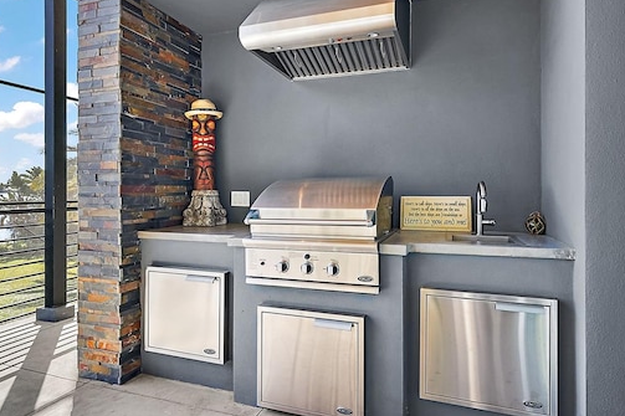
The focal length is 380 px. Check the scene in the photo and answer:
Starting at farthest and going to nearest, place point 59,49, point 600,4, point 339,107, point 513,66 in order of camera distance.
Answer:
point 59,49 > point 339,107 > point 513,66 > point 600,4

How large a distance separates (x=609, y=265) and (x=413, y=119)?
155 centimetres

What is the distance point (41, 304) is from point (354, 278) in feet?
12.2

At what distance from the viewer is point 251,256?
2.25 metres

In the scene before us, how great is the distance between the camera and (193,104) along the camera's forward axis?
9.94ft

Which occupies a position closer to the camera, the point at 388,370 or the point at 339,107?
the point at 388,370

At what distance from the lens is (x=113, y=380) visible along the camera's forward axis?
265 centimetres

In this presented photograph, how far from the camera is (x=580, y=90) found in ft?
5.11

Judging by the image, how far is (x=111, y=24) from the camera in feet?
8.46

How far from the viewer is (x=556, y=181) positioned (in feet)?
6.64

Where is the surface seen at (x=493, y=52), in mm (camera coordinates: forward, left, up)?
(2449, -1231, 1053)

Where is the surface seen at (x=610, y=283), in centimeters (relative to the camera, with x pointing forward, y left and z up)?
(150, -123, -31)

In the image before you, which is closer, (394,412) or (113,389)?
(394,412)

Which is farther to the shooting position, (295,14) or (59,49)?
(59,49)

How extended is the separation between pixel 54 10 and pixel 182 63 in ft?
4.84

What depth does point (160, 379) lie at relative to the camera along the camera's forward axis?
8.91 ft

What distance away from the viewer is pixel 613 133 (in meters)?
1.48

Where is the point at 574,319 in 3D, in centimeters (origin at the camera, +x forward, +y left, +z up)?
(173, -123, -52)

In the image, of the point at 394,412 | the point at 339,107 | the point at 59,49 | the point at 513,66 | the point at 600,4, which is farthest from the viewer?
the point at 59,49

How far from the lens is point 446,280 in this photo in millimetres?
1962

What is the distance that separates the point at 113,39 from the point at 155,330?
1.95m

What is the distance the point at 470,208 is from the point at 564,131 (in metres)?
0.82

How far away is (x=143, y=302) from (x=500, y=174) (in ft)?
8.47
